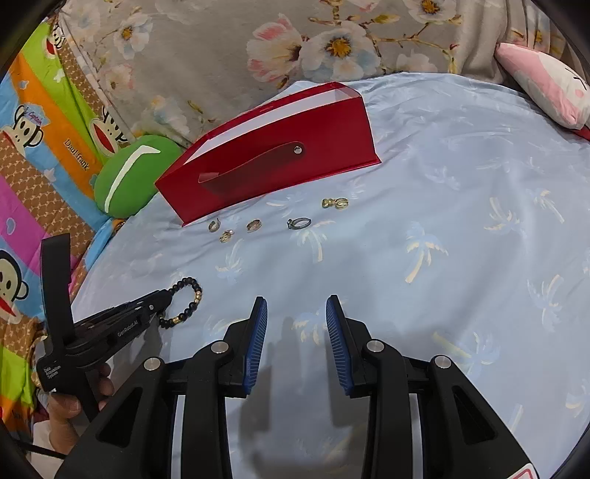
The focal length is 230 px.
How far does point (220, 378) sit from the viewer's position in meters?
0.065

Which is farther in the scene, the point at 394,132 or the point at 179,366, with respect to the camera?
the point at 394,132

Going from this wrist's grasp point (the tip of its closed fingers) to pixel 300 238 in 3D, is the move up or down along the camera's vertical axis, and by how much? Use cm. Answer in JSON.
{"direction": "up", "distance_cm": 4.5}

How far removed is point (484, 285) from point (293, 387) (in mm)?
145

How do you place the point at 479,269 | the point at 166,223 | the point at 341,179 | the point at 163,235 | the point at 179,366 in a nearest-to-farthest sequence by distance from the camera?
the point at 179,366 < the point at 479,269 < the point at 341,179 < the point at 163,235 < the point at 166,223

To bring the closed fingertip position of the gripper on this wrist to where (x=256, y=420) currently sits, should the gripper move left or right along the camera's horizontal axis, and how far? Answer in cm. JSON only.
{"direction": "left", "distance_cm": 2.6}

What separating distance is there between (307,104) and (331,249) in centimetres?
38.2

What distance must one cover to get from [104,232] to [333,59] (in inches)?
33.51

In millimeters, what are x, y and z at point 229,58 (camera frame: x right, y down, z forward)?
(-188, -531, 457)

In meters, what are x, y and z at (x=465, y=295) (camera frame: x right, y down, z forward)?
(0.112, 0.032, 0.119)

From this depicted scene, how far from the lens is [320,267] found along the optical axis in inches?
7.27

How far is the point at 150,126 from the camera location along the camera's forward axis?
0.625 meters

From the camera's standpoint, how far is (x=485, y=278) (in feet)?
0.389

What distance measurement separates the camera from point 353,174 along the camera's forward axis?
0.267 metres

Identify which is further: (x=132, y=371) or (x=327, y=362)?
(x=132, y=371)

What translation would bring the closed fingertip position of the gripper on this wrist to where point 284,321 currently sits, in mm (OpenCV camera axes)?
(-10, 17, 32)

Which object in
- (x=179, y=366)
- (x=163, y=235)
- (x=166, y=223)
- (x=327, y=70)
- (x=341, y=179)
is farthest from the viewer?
(x=327, y=70)

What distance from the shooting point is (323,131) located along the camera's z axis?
0.248 m

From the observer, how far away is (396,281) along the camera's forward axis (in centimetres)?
15.0

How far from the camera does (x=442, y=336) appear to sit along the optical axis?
11.0 cm

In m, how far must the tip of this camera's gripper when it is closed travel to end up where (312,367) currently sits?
0.040

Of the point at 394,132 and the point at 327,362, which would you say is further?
the point at 394,132

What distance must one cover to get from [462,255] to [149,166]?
0.802 metres

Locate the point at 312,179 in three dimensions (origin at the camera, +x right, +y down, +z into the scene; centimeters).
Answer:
(2.0, -9.0, 29.1)

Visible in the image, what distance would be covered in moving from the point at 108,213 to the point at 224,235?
0.608 metres

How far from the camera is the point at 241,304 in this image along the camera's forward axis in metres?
0.188
